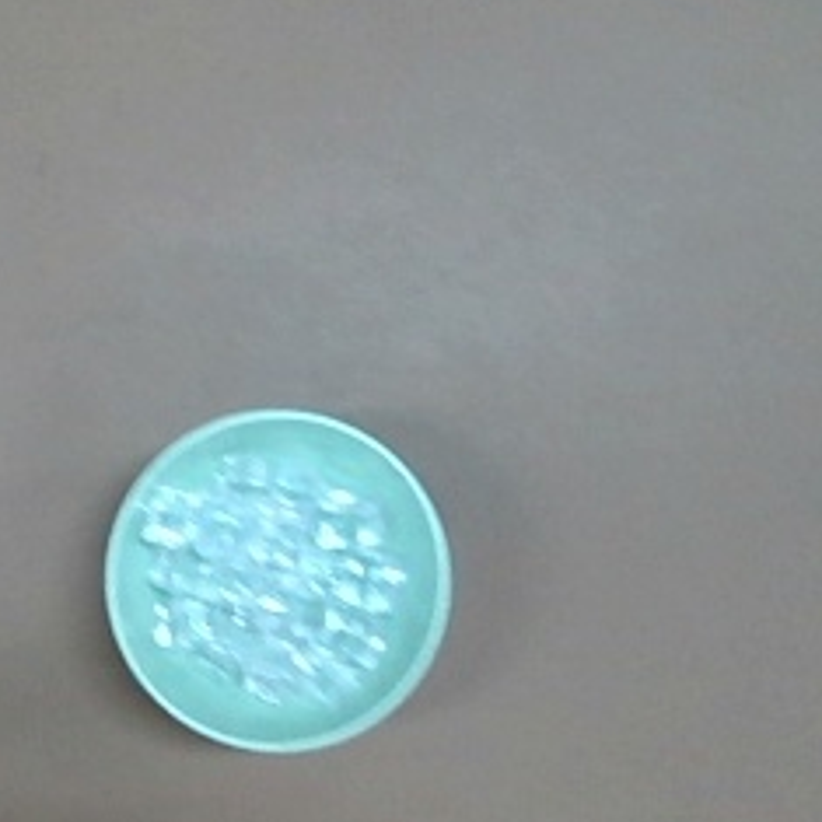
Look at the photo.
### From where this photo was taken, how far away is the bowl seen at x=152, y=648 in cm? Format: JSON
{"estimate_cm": 55.2}

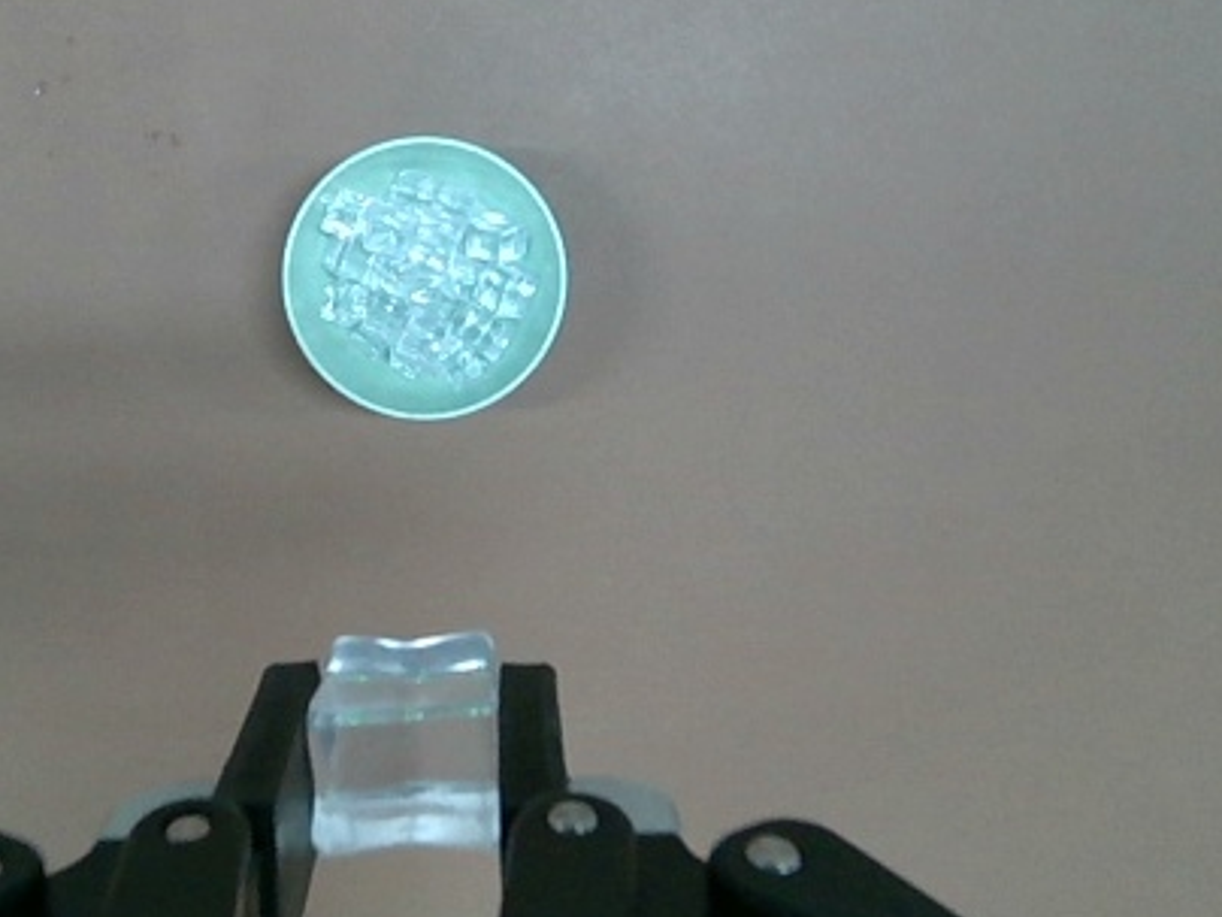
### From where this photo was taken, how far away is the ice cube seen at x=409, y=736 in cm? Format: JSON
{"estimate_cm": 14.3}

